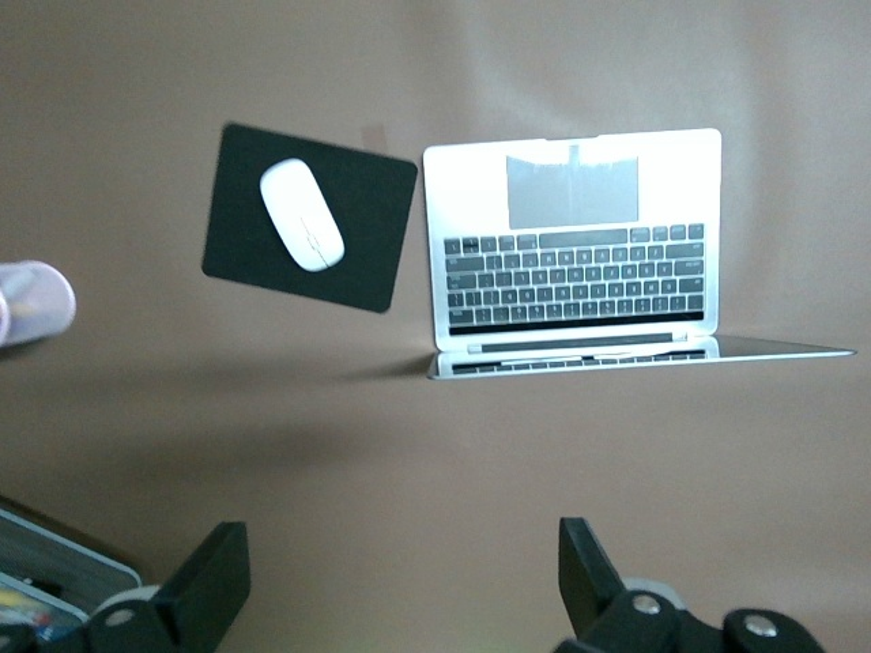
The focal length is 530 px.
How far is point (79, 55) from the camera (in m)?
0.531
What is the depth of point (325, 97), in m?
0.535
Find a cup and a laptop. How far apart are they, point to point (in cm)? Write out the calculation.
Cup: pixel (37, 298), depth ≈ 52.8 cm
Laptop: pixel (576, 245), depth ≈ 54.9 cm
Difference across the image ≈ 55.2 cm
Depth difference = 54.9 - 52.8 = 2.1 cm
Total distance = sqrt(difference across the image^2 + depth difference^2) = sqrt(55.2^2 + 2.1^2) = 55.2 cm
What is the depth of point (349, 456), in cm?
59.4
